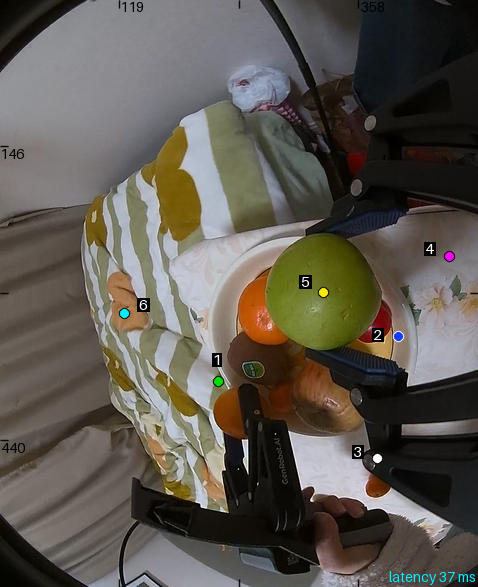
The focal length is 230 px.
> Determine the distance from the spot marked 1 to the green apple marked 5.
approx 19.6 inches
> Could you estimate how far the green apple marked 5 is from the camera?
3.2 inches, roughly.
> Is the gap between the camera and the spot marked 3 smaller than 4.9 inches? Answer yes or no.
yes
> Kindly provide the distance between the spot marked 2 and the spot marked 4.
About 3.2 inches apart.
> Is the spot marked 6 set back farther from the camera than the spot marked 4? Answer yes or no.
yes
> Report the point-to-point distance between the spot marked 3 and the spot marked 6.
They're about 30.9 inches apart.
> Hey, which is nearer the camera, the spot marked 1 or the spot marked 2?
The spot marked 2 is closer to the camera.
